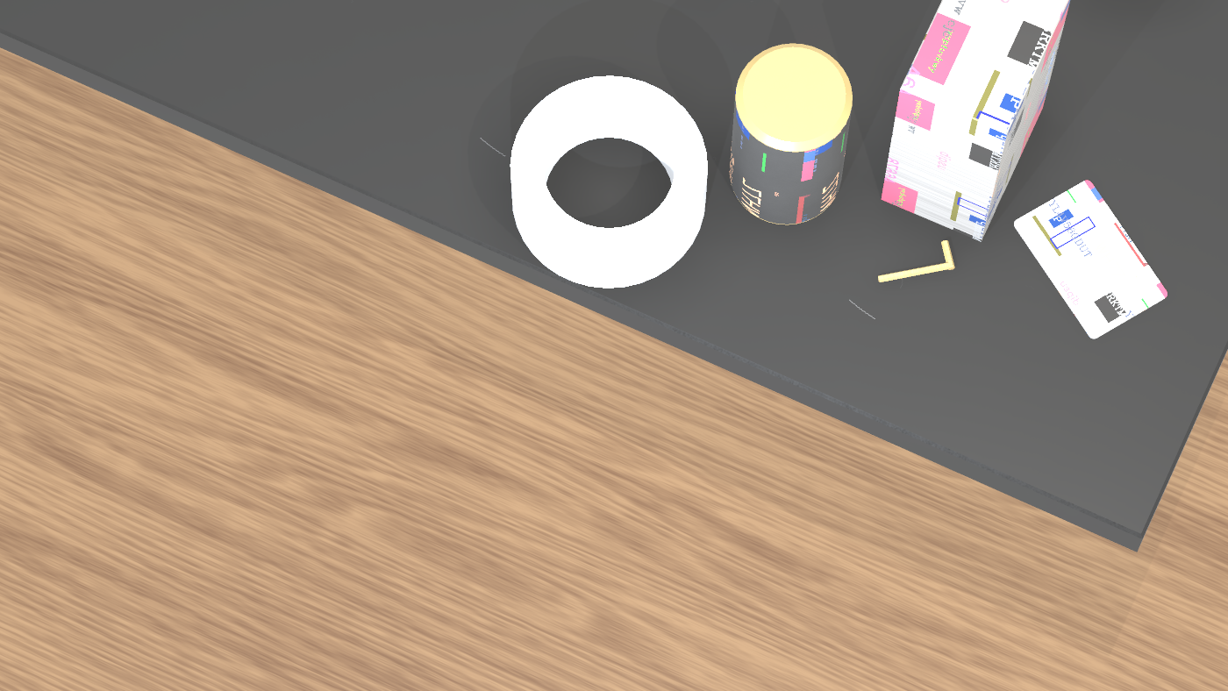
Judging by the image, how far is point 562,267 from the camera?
8.024ft

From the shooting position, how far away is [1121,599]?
3.147 metres

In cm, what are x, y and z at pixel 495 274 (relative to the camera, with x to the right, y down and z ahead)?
(-9.1, -5.5, 323.2)

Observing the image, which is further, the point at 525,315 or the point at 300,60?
the point at 525,315

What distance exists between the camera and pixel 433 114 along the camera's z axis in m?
2.494

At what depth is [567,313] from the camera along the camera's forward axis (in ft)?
10.567

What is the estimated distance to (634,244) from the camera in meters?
2.416

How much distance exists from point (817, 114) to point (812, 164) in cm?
3.4

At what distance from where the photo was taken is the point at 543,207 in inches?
95.40

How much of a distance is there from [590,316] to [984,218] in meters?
0.822

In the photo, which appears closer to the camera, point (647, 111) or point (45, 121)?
point (647, 111)

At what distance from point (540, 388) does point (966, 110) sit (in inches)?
36.81

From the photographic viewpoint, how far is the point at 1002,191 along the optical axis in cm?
246.0

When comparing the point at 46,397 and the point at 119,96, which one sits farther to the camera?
the point at 46,397

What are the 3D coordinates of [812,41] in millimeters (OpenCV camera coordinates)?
(118, -181, 2511)

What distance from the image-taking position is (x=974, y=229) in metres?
2.455

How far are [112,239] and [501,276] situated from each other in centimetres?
30.1

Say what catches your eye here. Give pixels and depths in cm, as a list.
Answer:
- can (789, 133): 235.9 cm
